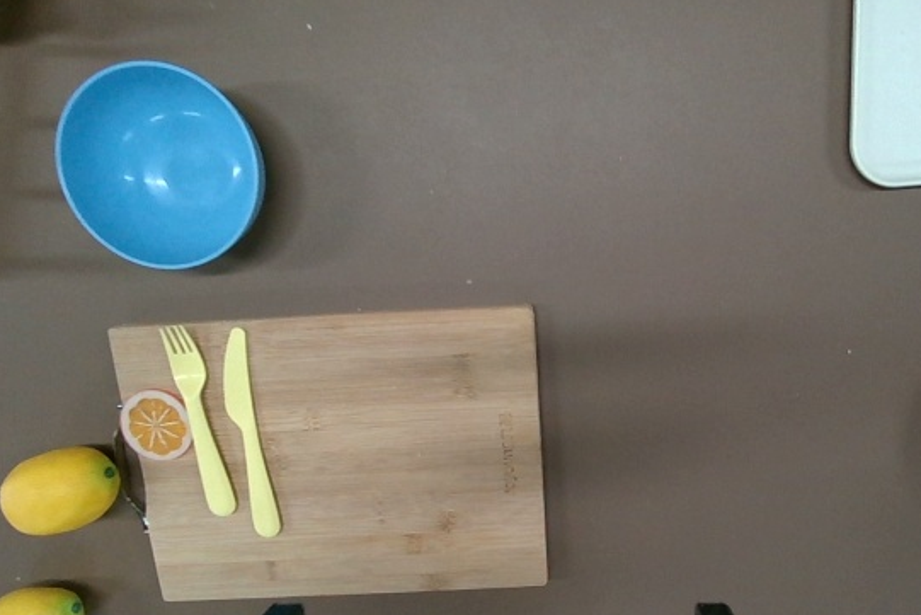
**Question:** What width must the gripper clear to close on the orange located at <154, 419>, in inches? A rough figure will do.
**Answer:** 2 inches

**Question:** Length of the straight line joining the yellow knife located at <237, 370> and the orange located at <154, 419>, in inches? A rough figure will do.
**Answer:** 3 inches

